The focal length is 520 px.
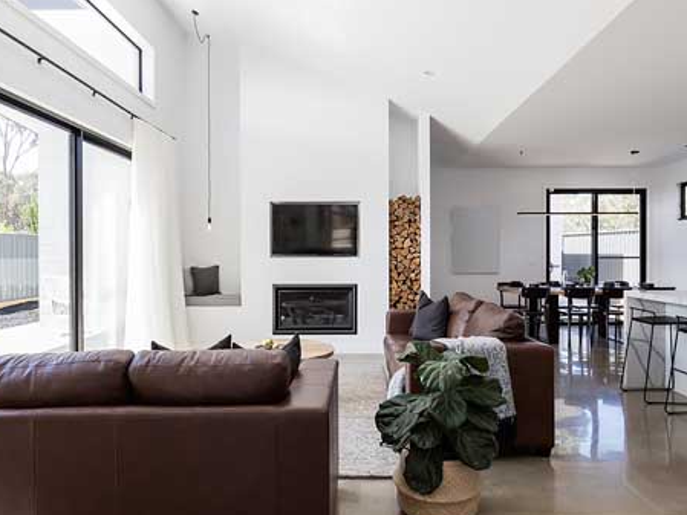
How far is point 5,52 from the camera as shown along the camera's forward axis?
338 centimetres

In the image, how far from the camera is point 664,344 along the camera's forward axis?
458cm

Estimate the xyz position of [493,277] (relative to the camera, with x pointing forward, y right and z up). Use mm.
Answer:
(8817, 2554, -335)

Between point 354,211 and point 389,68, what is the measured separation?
5.73 ft

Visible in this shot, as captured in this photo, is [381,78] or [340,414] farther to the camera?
[381,78]

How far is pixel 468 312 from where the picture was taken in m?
4.20

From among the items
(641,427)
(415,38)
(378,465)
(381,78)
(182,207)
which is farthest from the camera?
(182,207)

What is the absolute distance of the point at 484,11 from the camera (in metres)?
3.64

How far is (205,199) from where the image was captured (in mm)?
7079

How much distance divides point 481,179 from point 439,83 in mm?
3900

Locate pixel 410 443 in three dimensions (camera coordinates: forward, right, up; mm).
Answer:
(2369, 307, -845)

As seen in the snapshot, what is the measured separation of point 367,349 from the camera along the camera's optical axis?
6319mm

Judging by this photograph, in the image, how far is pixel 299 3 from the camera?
4693 mm

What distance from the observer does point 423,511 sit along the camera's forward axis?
236 centimetres

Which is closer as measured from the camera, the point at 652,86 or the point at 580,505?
the point at 580,505

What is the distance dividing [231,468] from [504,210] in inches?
306

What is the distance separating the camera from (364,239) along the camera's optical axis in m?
6.32

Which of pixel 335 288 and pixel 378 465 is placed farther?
pixel 335 288

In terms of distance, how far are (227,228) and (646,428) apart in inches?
210

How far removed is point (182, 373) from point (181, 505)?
1.51 ft

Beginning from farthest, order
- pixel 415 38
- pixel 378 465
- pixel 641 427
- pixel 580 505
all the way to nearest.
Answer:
pixel 415 38, pixel 641 427, pixel 378 465, pixel 580 505

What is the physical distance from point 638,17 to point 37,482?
3.56 m

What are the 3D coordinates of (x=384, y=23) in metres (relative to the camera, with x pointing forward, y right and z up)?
(4.42, 0.35, 1.99)
